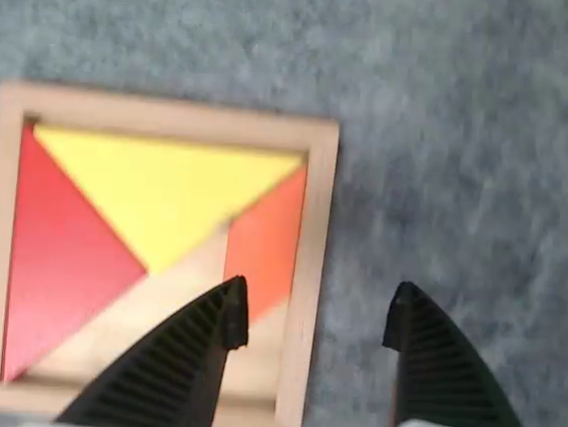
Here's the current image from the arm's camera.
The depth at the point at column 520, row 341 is 17.6 cm.
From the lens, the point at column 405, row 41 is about 17.2 cm away.
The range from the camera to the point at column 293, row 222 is 16.5 cm.
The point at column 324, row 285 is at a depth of 17.6 cm.
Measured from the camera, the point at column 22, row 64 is 17.0 cm away.
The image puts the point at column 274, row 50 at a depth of 17.1 cm.
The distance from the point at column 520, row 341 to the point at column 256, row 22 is 15.9 cm.
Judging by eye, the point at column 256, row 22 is 17.1 cm from the camera.
